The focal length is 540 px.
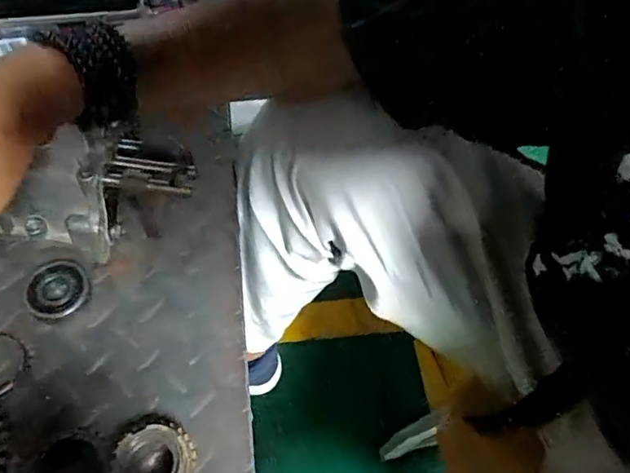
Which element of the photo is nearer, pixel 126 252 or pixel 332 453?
pixel 126 252

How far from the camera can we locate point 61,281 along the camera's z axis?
1.413ft

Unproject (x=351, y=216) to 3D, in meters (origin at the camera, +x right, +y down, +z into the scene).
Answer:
(0.029, -0.016, 0.441)

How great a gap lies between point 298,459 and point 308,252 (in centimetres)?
63.9

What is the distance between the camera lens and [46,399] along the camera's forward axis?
1.266ft

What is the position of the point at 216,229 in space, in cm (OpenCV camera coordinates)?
(-8.8, -0.6, 47.9)

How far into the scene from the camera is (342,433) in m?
1.028

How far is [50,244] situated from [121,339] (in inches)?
4.11

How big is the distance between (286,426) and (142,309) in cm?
65.9

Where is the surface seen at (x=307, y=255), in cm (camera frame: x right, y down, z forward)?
(-0.7, 1.8, 50.2)

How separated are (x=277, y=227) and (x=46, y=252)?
0.199 meters

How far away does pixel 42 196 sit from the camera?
0.426 m

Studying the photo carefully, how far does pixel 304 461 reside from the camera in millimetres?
1003

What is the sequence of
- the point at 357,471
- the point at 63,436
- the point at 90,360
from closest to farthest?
the point at 63,436
the point at 90,360
the point at 357,471

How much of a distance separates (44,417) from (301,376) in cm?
72.2

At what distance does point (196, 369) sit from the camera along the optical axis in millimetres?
414

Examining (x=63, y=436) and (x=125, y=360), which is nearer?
(x=63, y=436)

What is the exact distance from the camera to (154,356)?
419 mm

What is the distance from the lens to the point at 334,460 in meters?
1.010

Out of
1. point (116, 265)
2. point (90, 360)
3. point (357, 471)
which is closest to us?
point (90, 360)

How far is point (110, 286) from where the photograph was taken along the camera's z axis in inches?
17.46

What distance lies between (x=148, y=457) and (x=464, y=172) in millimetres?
317
